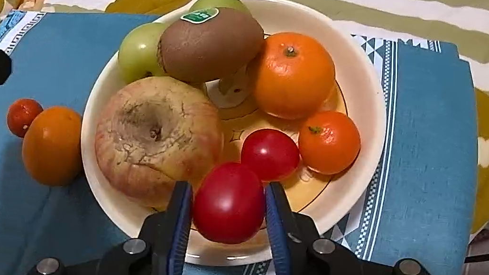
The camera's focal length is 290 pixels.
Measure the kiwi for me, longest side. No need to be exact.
61 millimeters
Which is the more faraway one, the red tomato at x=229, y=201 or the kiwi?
The kiwi
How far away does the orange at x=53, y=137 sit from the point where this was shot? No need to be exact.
168 millimeters
